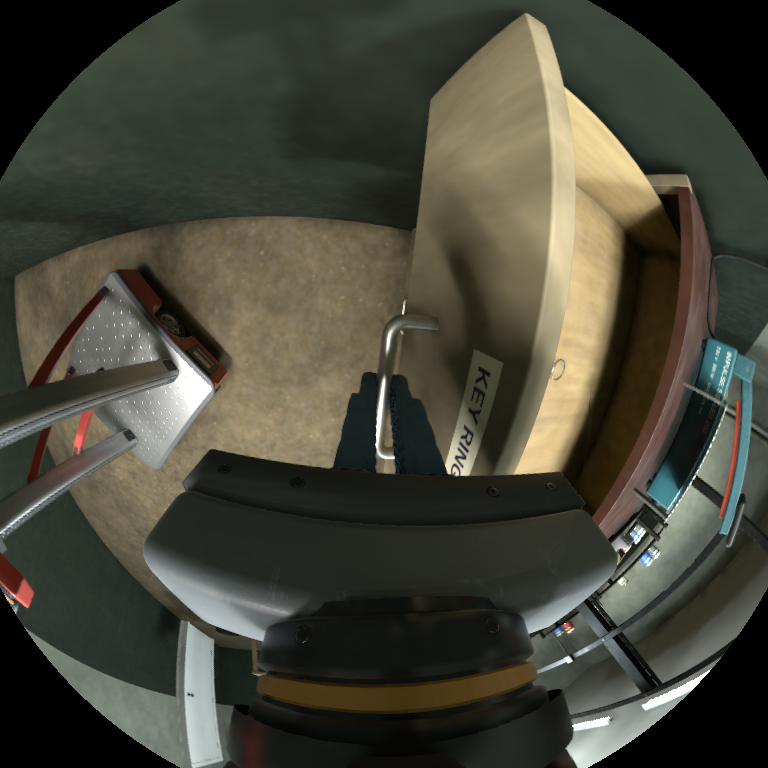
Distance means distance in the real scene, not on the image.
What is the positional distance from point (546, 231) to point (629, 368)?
0.49 metres

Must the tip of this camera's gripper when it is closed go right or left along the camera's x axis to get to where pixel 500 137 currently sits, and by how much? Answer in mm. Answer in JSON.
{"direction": "right", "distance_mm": 68}

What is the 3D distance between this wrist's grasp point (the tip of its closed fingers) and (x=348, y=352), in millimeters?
802

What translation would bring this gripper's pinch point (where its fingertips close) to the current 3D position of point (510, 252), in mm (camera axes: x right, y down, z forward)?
(62, -67, -102)

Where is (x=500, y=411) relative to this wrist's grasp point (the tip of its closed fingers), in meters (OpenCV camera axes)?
(0.058, 0.011, -0.089)

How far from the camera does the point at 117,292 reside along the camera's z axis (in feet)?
1.60

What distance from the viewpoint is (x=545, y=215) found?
0.08 m

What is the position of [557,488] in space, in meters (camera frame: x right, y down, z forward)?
(0.060, 0.036, 0.072)

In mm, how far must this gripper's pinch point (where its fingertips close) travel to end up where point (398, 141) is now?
370

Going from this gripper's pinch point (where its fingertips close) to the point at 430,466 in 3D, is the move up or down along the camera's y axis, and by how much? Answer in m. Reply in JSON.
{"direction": "down", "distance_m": 0.030}

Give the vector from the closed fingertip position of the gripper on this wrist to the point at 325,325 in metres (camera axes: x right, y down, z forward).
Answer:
(-0.213, -0.217, 0.718)

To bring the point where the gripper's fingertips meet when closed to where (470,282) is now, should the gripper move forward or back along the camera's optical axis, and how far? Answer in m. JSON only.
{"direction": "back", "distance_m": 0.067}

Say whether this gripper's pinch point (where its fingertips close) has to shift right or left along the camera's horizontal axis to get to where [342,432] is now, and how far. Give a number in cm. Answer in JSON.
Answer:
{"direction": "left", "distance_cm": 1.8}

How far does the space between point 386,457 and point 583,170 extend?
1.270ft

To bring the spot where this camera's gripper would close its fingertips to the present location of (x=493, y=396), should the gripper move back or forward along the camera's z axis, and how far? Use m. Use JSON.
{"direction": "back", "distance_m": 0.084}

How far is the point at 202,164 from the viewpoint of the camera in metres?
0.28

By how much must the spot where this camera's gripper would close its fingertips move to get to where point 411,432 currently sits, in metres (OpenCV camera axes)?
(0.014, 0.020, -0.086)

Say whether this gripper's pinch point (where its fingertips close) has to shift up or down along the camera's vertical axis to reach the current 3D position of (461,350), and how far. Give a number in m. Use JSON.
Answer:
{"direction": "up", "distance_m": 0.023}

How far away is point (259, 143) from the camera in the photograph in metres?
0.26
